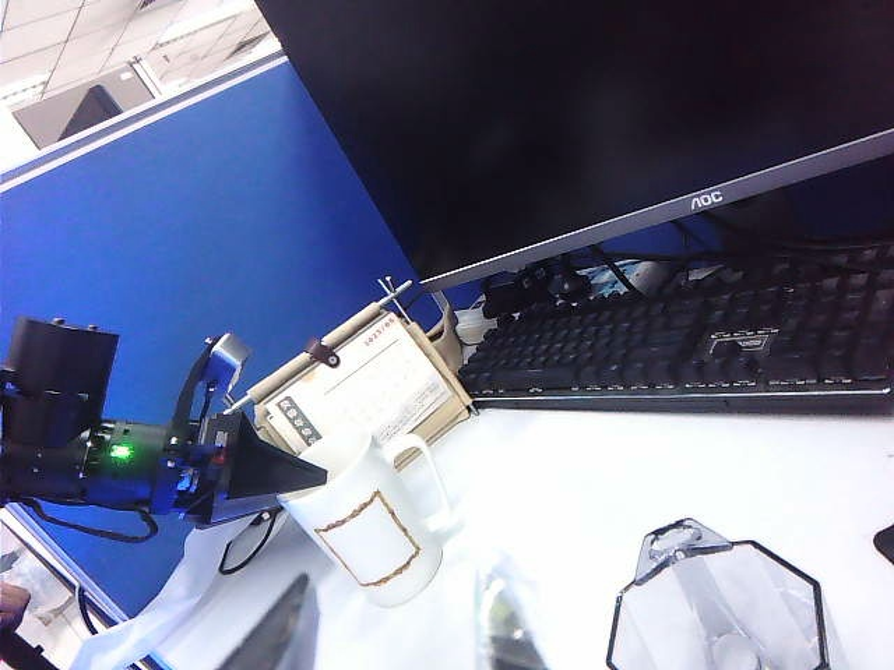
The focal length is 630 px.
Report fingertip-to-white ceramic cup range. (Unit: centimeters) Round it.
38 cm
